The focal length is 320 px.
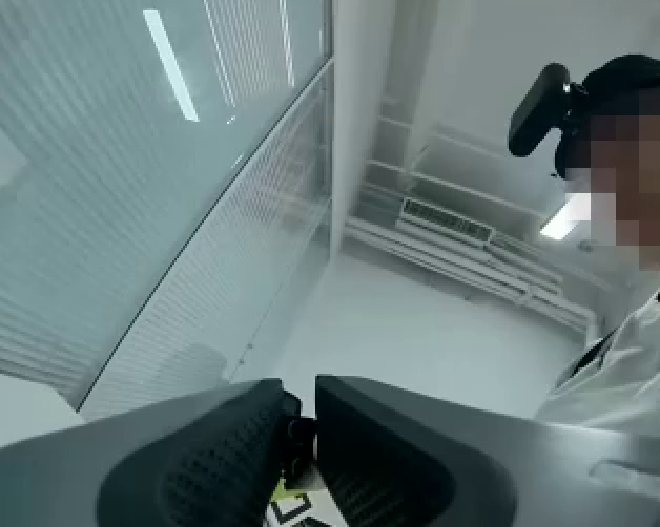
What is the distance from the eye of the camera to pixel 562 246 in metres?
2.832

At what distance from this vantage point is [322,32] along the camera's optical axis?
110.5 centimetres

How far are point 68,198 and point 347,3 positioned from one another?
1.342 meters

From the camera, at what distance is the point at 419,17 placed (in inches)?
73.51

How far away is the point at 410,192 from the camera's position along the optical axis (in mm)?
3302

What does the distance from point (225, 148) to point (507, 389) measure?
3417 millimetres

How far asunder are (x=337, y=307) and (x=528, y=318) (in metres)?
2.197

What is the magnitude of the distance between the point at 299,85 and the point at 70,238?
3.211 feet

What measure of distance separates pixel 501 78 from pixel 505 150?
0.662 m

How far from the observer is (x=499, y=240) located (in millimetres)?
3042

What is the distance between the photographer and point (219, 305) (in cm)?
121.6

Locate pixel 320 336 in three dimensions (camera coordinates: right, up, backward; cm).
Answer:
(-8.5, -70.3, -301.9)

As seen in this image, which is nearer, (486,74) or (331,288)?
(486,74)

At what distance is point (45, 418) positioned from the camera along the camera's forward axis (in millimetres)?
411

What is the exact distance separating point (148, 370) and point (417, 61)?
8.673 ft

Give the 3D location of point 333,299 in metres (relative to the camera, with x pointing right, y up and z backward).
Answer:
(0.034, -0.361, -3.202)

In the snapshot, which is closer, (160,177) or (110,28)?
(110,28)

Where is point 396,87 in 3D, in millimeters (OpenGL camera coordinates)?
(591, 1495, -2441)

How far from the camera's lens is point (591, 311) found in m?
2.762

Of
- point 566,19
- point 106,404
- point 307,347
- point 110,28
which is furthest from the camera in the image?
point 307,347

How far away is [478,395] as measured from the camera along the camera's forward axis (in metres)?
2.944

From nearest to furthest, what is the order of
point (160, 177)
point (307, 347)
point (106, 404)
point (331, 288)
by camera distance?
point (160, 177) → point (106, 404) → point (307, 347) → point (331, 288)

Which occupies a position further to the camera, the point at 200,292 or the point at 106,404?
the point at 200,292
